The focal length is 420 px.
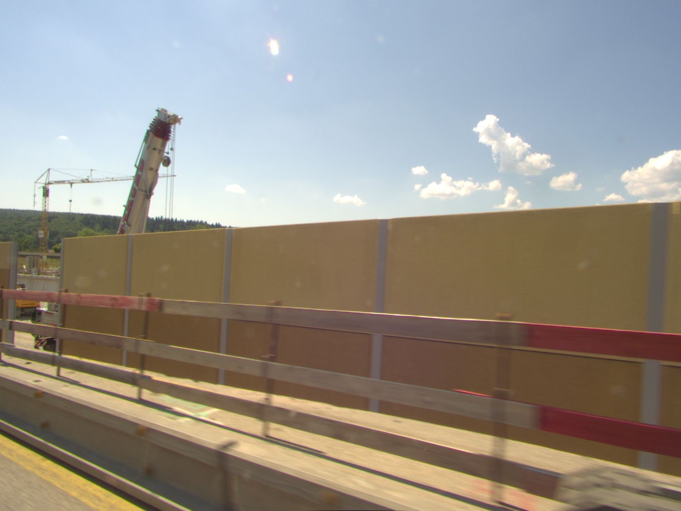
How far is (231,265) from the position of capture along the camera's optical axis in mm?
12005

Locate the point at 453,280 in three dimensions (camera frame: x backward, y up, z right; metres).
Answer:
(-8.29, -0.48, 2.26)

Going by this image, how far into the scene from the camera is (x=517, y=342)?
24.2ft

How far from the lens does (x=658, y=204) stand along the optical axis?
6.48m

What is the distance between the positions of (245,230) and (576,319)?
8.36m

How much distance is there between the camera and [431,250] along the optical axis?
8.57 metres

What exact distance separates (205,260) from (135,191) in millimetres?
14607

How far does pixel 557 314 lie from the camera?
23.5 feet

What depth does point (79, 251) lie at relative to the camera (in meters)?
16.9

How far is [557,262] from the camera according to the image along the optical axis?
23.8 ft

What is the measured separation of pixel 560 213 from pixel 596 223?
589 mm

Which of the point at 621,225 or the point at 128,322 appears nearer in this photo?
the point at 621,225

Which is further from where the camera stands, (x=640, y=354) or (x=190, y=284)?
(x=190, y=284)

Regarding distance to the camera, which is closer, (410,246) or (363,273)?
(410,246)

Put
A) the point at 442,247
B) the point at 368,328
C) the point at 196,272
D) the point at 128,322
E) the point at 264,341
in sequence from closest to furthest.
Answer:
the point at 442,247 < the point at 368,328 < the point at 264,341 < the point at 196,272 < the point at 128,322

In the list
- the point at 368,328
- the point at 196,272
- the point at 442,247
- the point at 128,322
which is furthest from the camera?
the point at 128,322

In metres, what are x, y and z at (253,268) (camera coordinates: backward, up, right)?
(-11.47, -0.34, -2.36)

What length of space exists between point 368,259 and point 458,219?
2.19 m

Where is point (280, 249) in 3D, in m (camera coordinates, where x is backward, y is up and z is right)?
(-10.91, 0.14, -1.55)

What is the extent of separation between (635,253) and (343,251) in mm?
5707

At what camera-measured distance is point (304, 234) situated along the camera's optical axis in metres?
10.5

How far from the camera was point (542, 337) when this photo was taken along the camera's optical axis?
7.31 metres

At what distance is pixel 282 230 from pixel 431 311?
4.49 m
